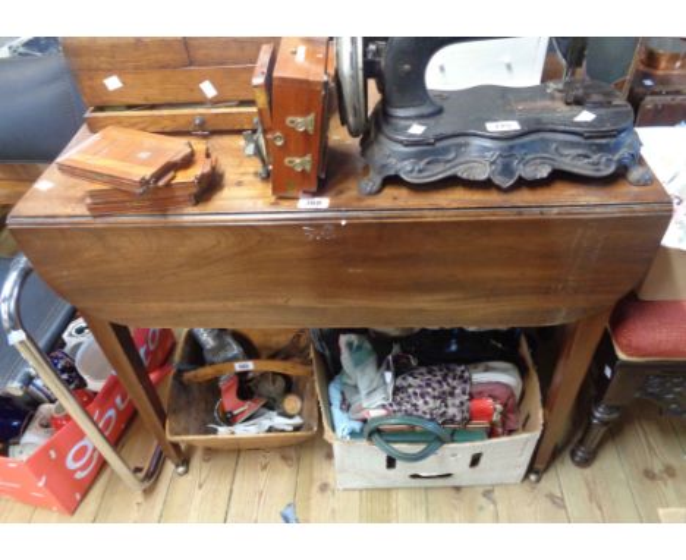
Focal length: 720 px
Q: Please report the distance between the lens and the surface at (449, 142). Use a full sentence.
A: From the lens, the surface at (449, 142) is about 102.8 cm away.
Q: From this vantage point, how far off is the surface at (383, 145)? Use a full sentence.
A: The depth of the surface at (383, 145) is 104.7 cm.
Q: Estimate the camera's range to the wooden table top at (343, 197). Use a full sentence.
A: The wooden table top at (343, 197) is at a depth of 103.5 cm.
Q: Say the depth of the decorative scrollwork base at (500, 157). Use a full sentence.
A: The range from the camera to the decorative scrollwork base at (500, 157) is 101.4 cm.
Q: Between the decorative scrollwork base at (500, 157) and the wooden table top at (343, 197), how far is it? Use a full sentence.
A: The distance from the wooden table top at (343, 197) to the decorative scrollwork base at (500, 157) is 22.7 cm.
